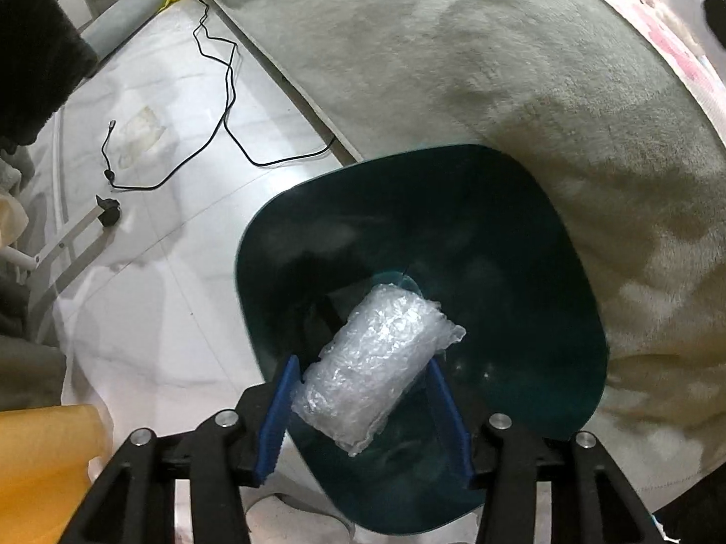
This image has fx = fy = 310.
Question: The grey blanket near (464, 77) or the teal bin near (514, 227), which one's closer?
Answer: The grey blanket.

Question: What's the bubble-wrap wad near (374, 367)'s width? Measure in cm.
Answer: 3.5cm.

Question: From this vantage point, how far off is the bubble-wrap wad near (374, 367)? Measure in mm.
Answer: 107mm.

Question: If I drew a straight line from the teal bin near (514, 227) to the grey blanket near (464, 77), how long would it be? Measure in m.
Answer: 0.125m.

